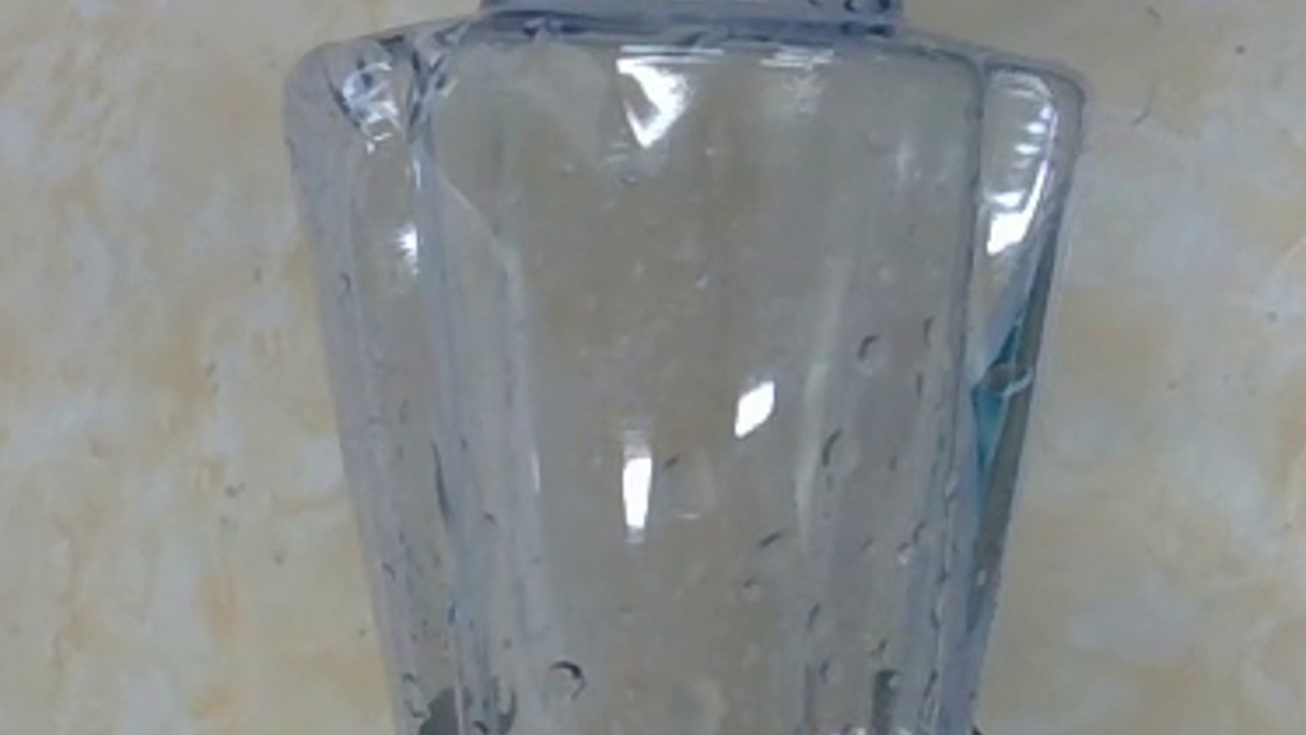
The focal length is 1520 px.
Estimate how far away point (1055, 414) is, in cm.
24.5
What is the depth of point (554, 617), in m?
0.088
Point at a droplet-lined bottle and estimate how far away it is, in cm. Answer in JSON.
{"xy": [681, 194], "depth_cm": 8.0}
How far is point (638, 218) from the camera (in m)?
0.081
